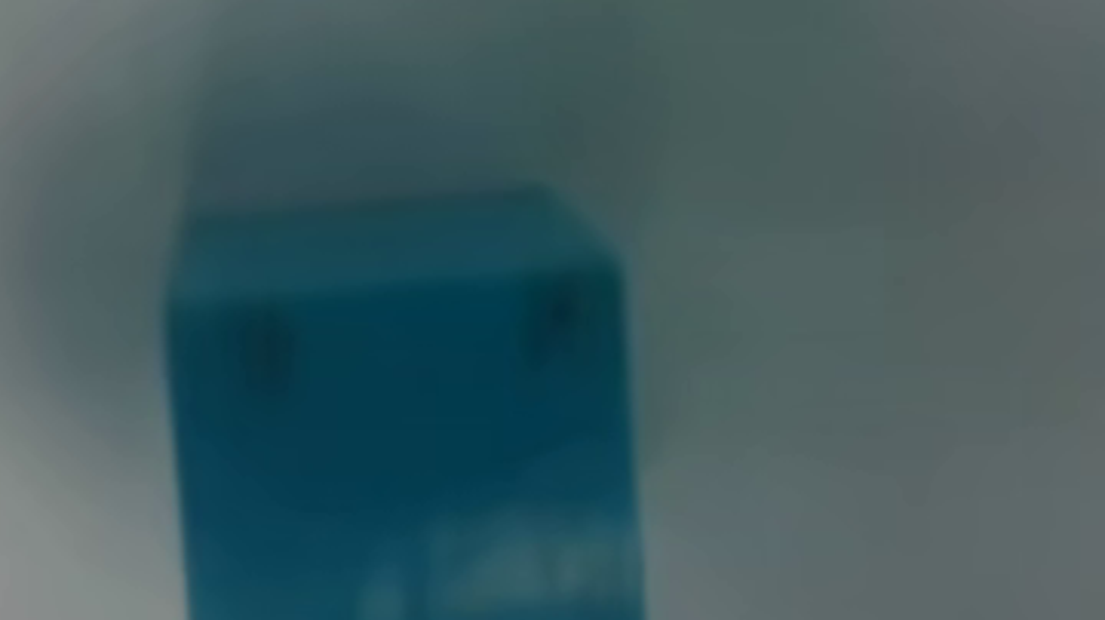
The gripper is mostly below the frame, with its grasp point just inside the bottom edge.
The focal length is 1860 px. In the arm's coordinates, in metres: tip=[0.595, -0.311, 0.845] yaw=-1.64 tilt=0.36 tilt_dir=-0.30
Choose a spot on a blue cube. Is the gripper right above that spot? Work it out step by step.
Blue cube: pixel (400, 375)
Where the gripper would land: (472, 461)
Gap right in the image ≈ -0.006 m
Gap up in the image ≈ 0.008 m
Image right, in the arm's axes = (cos(yaw), sin(yaw)) = (cos(-1.64), sin(-1.64)) = (-0.069, -0.998)
Image up, in the arm's axes = (-sin(yaw), cos(yaw)) = (0.998, -0.069)
Move = gap right · image right + gap up · image up = -0.006 · (-0.069, -0.998) + 0.008 · (0.998, -0.069) = (0.008, 0.005) m
New position = tip + move = (0.595, -0.311) + (0.008, 0.005) = (0.603, -0.306) m
Length of the move = √(0.008² + 0.005²) = 0.009 m
Lined up (within 0.02 m)? 0.009 < 0.02, so yes
